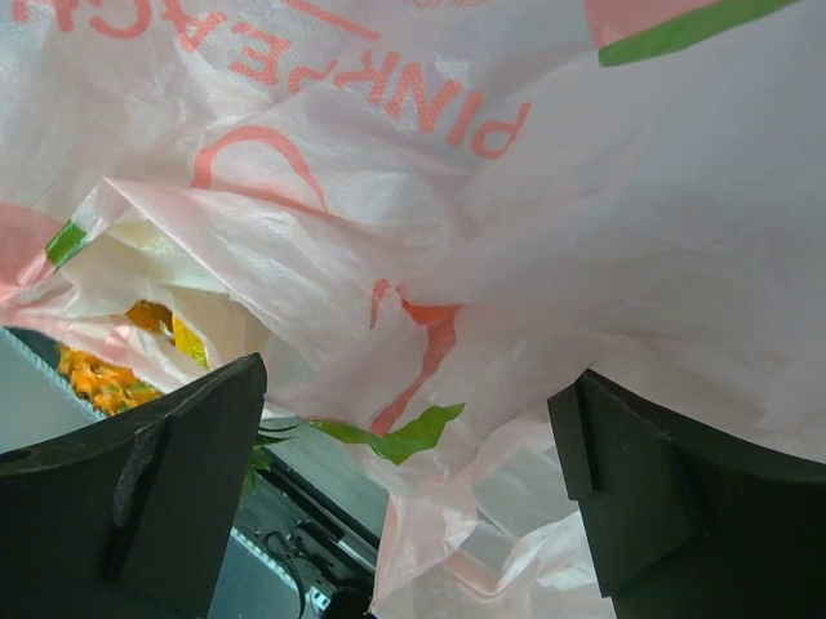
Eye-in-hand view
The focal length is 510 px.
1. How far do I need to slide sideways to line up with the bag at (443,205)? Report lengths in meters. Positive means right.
0.011
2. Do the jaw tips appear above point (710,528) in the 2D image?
yes
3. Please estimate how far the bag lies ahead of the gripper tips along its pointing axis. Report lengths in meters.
0.034
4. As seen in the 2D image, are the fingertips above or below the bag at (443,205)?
below
